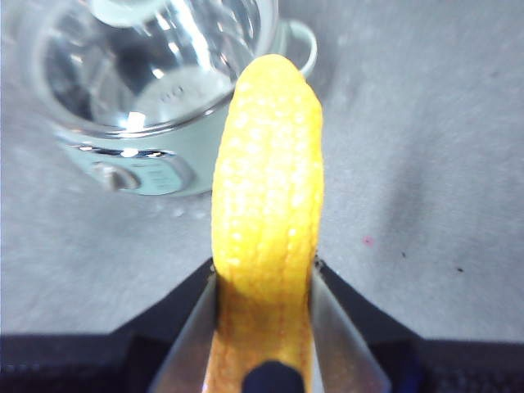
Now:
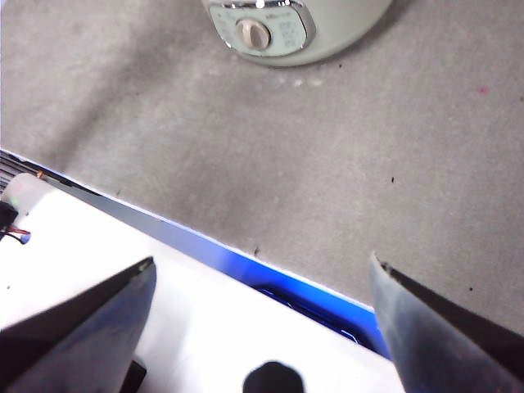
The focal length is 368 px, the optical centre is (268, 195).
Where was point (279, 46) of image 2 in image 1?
[150, 188]
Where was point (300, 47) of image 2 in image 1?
[176, 190]
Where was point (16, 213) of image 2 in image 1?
out of view
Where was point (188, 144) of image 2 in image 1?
[36, 286]
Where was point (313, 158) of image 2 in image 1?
hidden
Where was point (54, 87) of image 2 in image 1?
out of view
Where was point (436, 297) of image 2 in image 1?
on the gripper
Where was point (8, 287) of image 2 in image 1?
out of view
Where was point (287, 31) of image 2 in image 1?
[159, 178]
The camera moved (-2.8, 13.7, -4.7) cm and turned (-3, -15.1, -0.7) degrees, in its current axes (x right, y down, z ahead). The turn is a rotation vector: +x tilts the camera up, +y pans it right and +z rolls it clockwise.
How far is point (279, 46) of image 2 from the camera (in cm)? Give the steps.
Same point in image 1: (150, 188)
Lens distortion: small
Without the rotation = (150, 188) rotated by (3, 15.1, 0.7) degrees = (251, 169)
Parallax in y = 169 − 46 = 123 px
Pixels from centre = 169 − 195 = -26 px
Depth = (focal length × move down − pixels from centre × move ahead) ÷ parallax = (368 × 13.7 − (-26) × (-4.7)) ÷ 123 = (5041.6 − 122.2) ÷ 123 = 4919.4 ÷ 123 = 40.0 cm
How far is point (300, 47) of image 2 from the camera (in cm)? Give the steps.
Same point in image 1: (176, 190)
Lens distortion: small
Without the rotation = (176, 190) rotated by (3, 15.1, 0.7) degrees = (275, 171)
Parallax in y = 171 − 47 = 124 px
Pixels from centre = 171 − 195 = -24 px
Depth = (focal length × move down − pixels from centre × move ahead) ÷ parallax = (368 × 13.7 − (-24) × (-4.7)) ÷ 124 = (5041.6 − 112.8) ÷ 124 = 4928.8 ÷ 124 = 39.7 cm
